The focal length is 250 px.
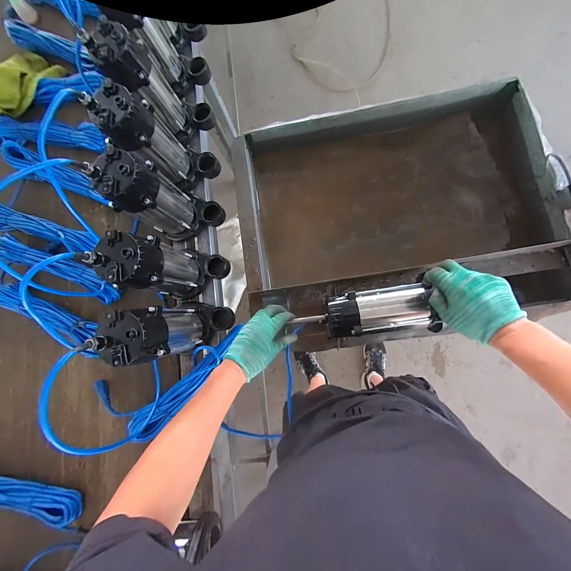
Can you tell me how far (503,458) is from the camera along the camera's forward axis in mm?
1186

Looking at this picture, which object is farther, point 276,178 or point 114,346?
point 276,178

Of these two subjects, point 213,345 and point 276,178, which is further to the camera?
point 276,178

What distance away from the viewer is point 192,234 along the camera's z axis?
622 millimetres

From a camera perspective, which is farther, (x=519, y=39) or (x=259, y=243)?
(x=519, y=39)

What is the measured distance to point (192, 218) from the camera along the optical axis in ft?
2.024

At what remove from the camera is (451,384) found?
1269mm

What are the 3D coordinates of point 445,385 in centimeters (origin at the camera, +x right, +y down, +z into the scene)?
(81.7, 51.1, 127.2)

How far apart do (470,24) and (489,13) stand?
0.097 meters

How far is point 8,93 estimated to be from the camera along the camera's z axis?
688mm

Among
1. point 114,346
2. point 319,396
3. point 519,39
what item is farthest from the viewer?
point 519,39

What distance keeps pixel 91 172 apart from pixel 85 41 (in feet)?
0.853

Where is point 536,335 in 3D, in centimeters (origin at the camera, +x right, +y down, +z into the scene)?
(33.2, 6.7, 33.1)

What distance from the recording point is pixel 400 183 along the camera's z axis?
762mm

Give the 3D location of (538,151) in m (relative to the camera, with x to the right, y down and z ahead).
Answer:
(0.603, -0.320, 0.596)

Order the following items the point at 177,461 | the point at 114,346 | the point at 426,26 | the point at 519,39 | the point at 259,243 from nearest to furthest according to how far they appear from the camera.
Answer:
1. the point at 177,461
2. the point at 114,346
3. the point at 259,243
4. the point at 519,39
5. the point at 426,26

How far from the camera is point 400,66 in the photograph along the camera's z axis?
160.3cm

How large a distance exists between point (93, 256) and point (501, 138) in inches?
40.16

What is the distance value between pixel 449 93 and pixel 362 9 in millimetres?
1666

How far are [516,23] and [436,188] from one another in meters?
1.512

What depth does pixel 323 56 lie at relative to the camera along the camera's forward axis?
1.656 meters

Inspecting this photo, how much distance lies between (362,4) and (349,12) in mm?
94

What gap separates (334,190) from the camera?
2.555 ft
